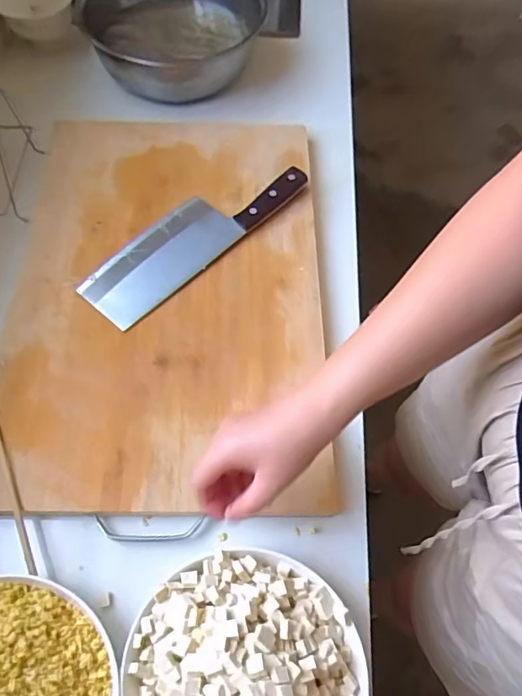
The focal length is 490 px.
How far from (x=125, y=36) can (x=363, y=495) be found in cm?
77.5

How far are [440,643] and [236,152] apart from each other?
0.666m

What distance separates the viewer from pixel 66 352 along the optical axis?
52.8 cm

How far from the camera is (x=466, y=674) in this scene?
1.588 ft

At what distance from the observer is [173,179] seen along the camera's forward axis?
673 millimetres

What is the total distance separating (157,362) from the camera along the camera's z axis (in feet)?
1.759

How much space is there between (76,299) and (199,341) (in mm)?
152

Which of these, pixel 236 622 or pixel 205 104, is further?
pixel 205 104

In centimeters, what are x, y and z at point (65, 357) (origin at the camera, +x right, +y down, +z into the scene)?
(-21.4, 1.2, 52.4)

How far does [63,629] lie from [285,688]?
0.645ft

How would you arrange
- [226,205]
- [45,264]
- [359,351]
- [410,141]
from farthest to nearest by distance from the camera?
[410,141]
[226,205]
[45,264]
[359,351]

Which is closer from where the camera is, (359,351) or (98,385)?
(359,351)

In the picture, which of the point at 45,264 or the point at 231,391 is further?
the point at 45,264

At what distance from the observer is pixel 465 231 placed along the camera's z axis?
354mm

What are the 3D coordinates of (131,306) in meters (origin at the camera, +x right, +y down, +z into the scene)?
(-0.153, -0.046, 0.577)

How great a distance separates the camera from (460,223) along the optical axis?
363mm

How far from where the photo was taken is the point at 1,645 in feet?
1.178

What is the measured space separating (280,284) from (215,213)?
134mm

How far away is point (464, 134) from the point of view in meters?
1.933

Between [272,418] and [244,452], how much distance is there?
34 mm

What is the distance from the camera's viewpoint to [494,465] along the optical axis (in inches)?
15.10

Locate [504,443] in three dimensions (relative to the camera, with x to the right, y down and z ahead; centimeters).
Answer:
(18.5, 7.5, 37.6)

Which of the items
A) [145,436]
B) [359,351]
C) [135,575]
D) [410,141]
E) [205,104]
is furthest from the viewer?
[410,141]
